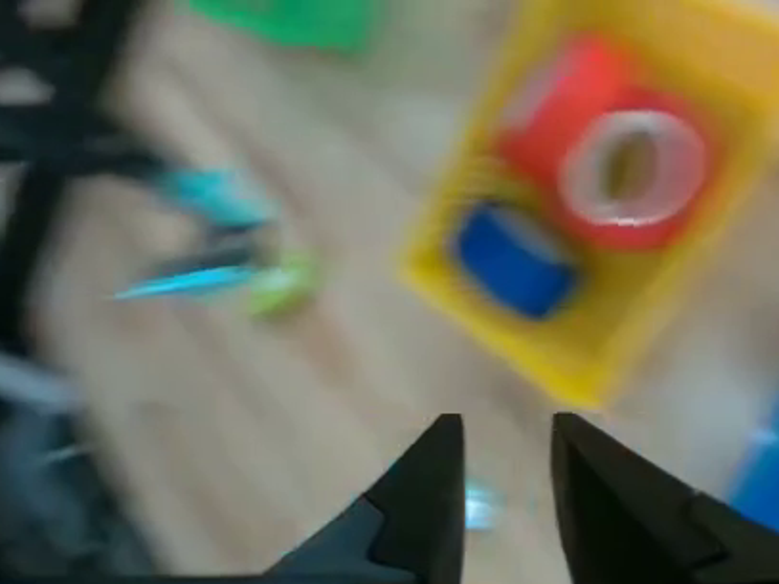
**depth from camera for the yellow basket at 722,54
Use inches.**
About 9.4 in.

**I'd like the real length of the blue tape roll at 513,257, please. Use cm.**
About 5.6 cm.

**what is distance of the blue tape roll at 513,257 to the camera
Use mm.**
About 260 mm.

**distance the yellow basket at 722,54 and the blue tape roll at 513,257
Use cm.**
About 11.2 cm.

